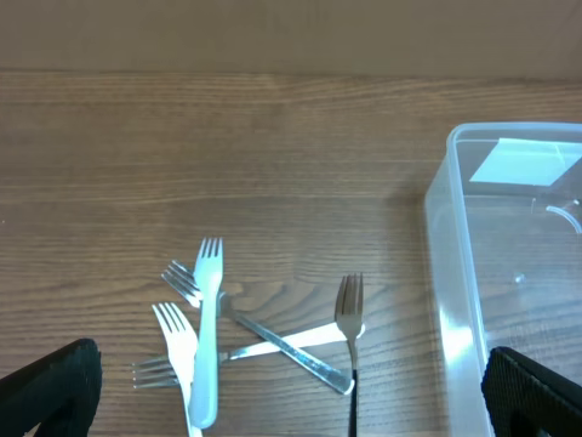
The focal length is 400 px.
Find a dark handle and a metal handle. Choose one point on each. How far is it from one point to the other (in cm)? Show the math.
Dark handle: at (354, 398), depth ≈ 32.1 cm
Metal handle: at (332, 376), depth ≈ 32.8 cm
Difference in the image plane ≈ 2.3 cm
Depth difference = 32.8 - 32.1 = 0.7 cm
Distance = sqrt(difference in the image plane^2 + depth difference^2) = sqrt(2.3^2 + 0.7^2) = 2.4 cm
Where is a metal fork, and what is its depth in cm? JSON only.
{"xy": [348, 311], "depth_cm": 35.2}
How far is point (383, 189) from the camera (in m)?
0.406
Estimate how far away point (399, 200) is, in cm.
40.1
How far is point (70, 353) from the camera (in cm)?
8.3
